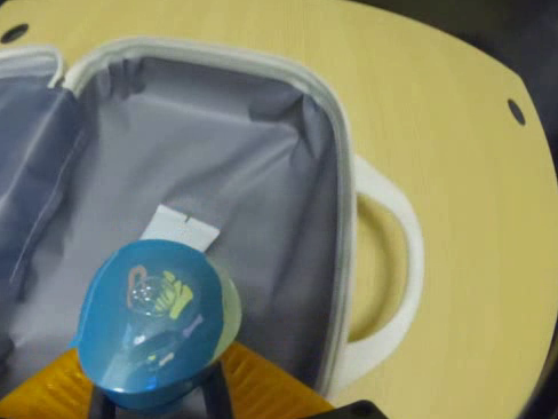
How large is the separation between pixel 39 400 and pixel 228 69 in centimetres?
28.4

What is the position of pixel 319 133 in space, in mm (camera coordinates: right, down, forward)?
(34, -66, 280)

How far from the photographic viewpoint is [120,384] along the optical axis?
0.087 m

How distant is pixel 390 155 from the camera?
0.348 meters

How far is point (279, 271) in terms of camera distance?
0.264 metres

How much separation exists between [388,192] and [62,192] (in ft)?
0.825

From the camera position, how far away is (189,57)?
10.66 inches

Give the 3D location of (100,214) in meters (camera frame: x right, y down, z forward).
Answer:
(-0.147, 0.007, 0.272)

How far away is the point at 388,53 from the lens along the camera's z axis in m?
0.430

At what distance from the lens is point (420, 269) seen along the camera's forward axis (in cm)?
23.9

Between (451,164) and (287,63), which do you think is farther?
(451,164)

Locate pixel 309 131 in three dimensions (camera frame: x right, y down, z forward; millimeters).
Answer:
(27, -72, 294)

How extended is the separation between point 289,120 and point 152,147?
0.416ft

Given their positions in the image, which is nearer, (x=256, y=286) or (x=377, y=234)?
(x=256, y=286)

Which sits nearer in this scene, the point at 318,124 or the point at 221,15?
the point at 318,124

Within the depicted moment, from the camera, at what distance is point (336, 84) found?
386mm

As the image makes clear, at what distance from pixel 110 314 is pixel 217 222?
0.624 feet

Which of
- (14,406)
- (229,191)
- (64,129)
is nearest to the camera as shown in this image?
(14,406)

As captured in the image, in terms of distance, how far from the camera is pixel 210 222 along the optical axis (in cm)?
28.4

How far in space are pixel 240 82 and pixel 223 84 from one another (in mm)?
16

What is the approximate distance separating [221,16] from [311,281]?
1.346 feet

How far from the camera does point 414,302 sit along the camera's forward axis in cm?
22.6

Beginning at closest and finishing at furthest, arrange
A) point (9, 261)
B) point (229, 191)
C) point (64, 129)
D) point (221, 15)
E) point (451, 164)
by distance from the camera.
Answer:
point (9, 261) → point (64, 129) → point (229, 191) → point (451, 164) → point (221, 15)
